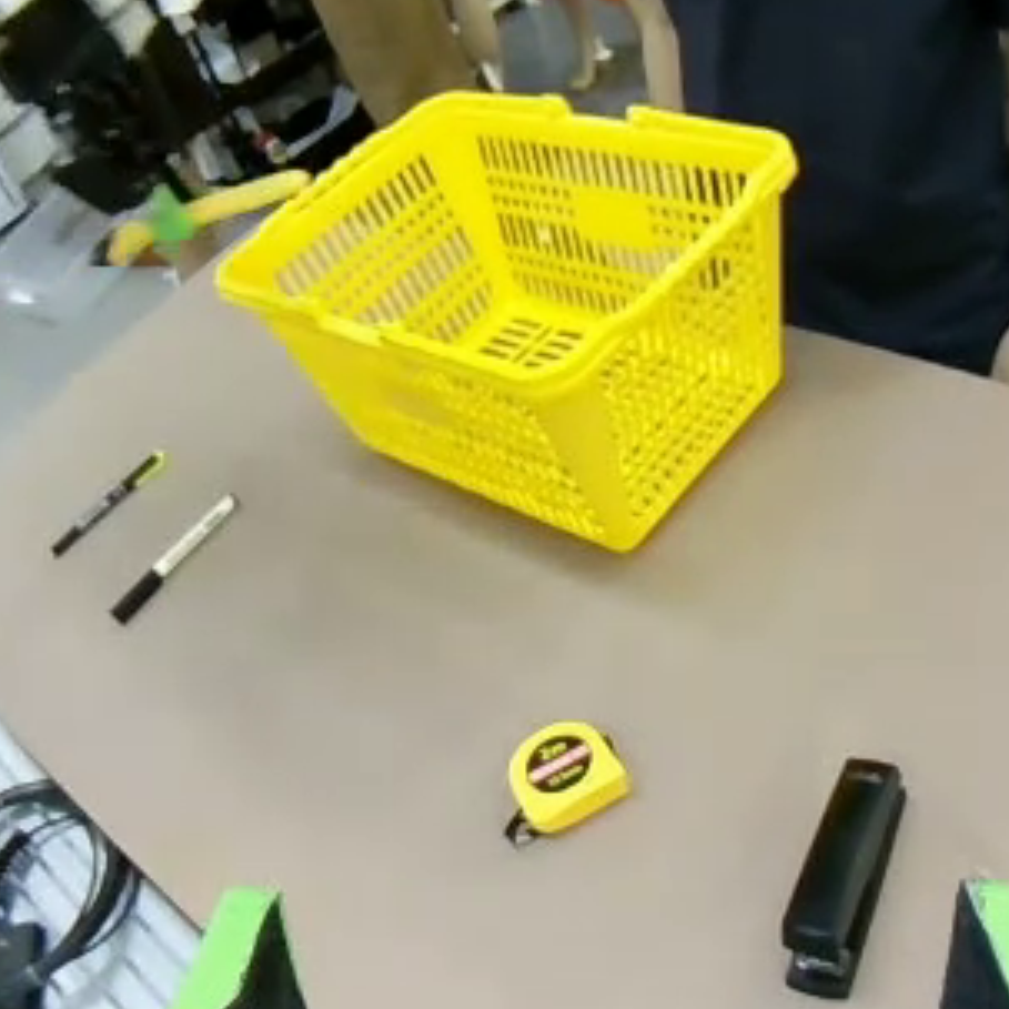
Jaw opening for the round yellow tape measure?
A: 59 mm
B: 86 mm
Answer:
A: 59 mm
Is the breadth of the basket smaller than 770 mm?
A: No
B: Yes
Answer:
B: Yes
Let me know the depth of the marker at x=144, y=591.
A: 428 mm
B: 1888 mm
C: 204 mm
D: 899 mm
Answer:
D: 899 mm
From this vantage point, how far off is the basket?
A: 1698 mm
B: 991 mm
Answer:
B: 991 mm
